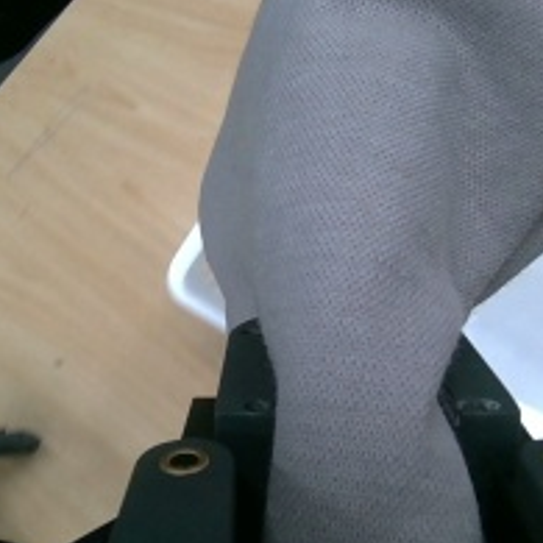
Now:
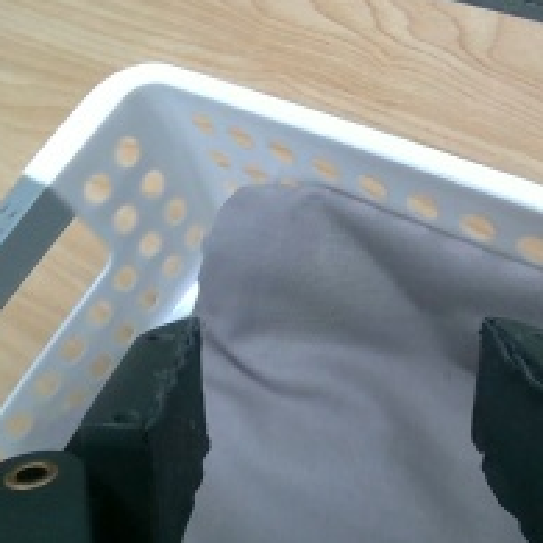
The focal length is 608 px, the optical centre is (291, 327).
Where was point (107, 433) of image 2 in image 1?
on the gripper
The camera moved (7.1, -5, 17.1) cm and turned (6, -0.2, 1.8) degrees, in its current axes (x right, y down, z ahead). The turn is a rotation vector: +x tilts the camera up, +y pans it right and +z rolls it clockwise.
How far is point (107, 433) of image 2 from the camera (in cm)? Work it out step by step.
Same point in image 1: it moves with the camera, so can't triangulate
Estimated depth ≈ 7.0 cm
